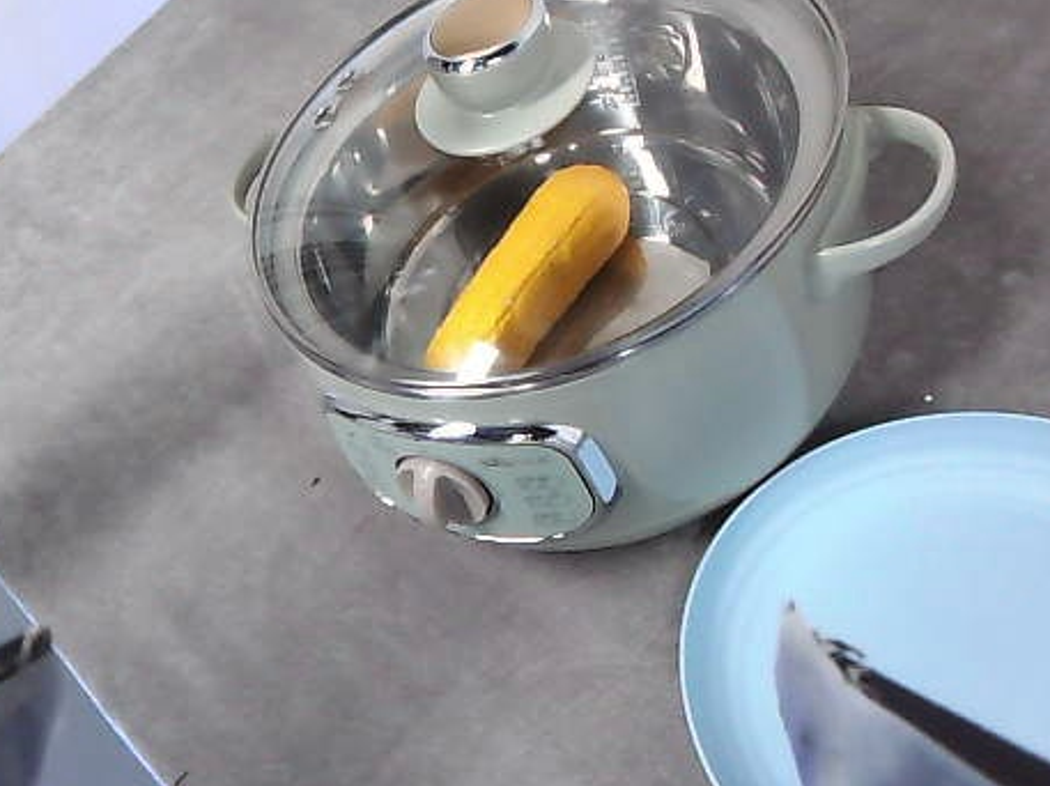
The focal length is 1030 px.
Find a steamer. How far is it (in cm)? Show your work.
Position in the image: (754, 401)
Edges: (351, 463), (827, 6)
Span in pixels = sqrt((827 - 351)^2 + (463 - 6)^2) = 660 px
Real span: about 24.6 cm
Depth = focal length * real span / span in pixels = 1030 * 24.6 / 660 = 38.4 cm
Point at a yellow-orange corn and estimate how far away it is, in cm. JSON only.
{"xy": [529, 267], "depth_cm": 44.1}
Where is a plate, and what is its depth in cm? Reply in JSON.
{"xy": [961, 623], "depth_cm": 38.2}
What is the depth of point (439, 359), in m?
0.437
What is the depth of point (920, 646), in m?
0.384
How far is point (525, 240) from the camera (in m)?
0.448
